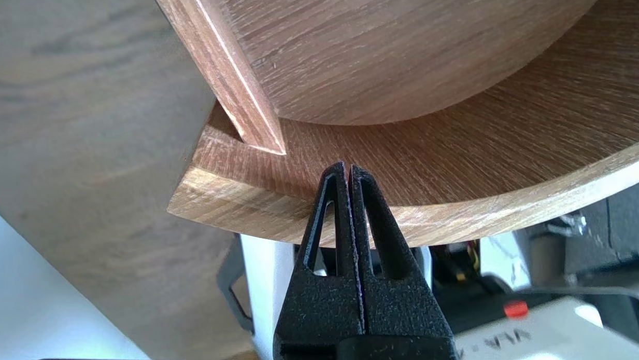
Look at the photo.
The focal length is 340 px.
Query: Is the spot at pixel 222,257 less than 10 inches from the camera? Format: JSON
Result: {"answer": false}
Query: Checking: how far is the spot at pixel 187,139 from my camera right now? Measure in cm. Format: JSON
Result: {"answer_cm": 68.6}
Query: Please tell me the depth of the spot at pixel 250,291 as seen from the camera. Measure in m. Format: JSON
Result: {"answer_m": 0.574}
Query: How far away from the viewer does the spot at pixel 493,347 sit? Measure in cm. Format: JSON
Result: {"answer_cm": 26.4}
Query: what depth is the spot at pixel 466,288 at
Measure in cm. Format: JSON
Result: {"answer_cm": 39.1}
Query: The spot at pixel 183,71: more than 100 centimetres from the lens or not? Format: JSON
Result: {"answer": false}
